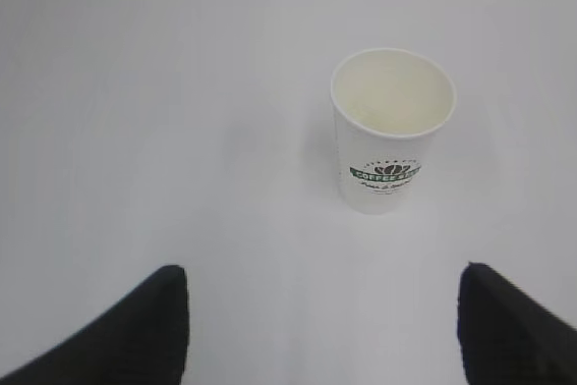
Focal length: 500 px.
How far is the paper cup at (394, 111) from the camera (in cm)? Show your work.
True size ~ 11.7 cm
Opposite edges: (388, 49), (403, 196)
Apparent size = sqrt((403 - 388)**2 + (196 - 49)**2) = 148 px
Depth = focal length * true size / apparent size = 500 * 11.7 / 148 = 39.5 cm
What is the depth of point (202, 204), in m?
0.424
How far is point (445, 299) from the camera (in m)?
0.378
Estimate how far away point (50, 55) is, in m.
0.535
